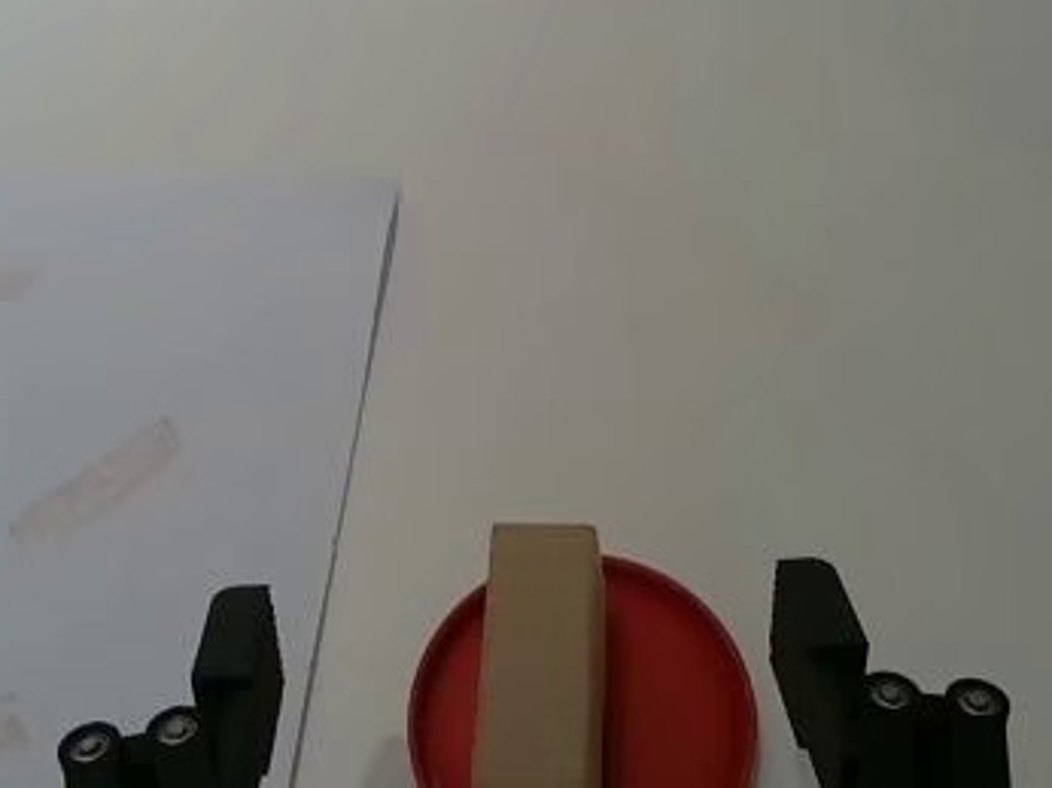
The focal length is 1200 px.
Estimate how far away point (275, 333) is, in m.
0.299
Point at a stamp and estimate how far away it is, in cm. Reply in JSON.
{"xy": [545, 679], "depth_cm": 19.4}
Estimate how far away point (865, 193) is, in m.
0.311
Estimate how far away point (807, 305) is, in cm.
29.1
